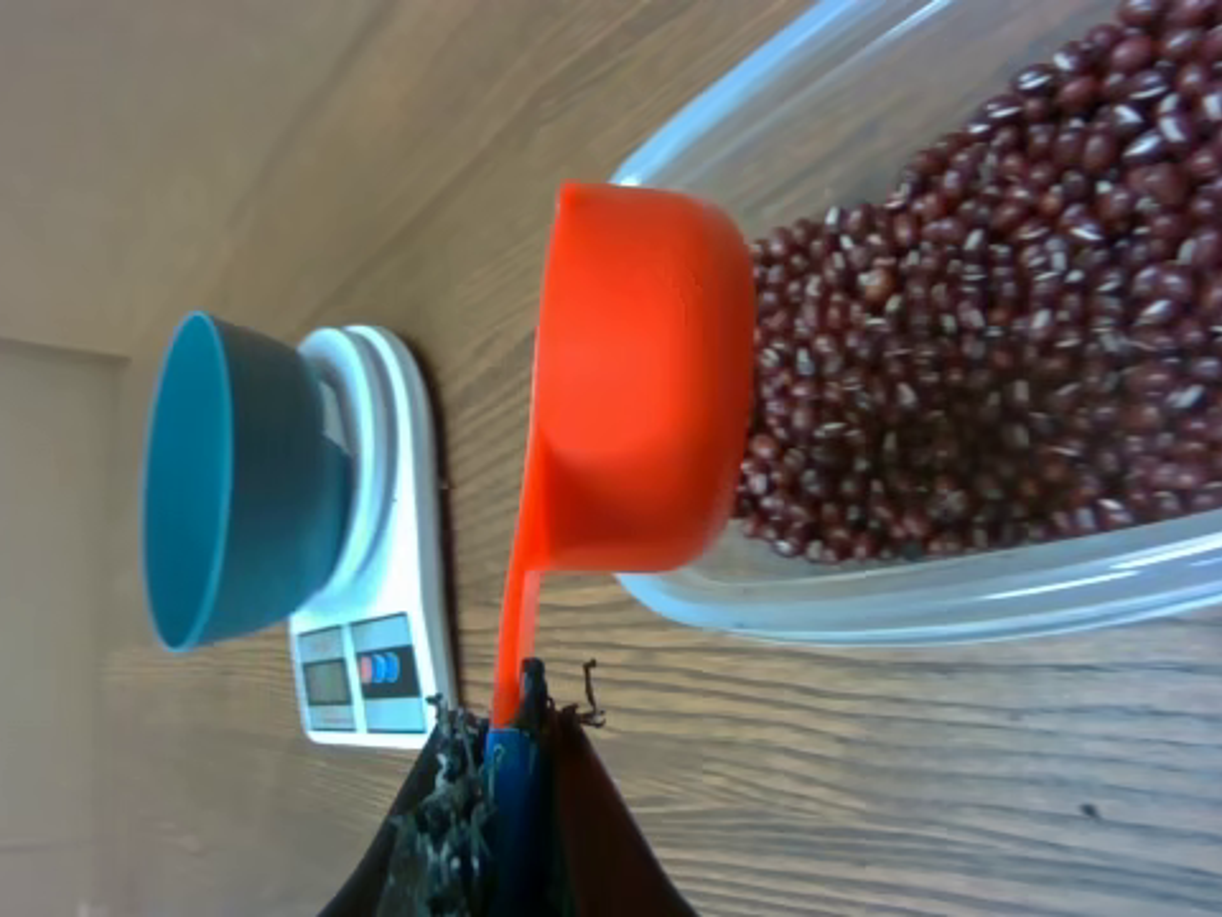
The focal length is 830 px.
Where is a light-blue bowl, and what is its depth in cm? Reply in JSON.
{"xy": [248, 475], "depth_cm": 34.5}
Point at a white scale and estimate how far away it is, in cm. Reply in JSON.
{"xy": [372, 661], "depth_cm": 40.8}
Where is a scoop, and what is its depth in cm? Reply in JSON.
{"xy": [645, 334], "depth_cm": 11.0}
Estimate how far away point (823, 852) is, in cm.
22.5
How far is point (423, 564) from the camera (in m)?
0.379
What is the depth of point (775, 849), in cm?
23.7
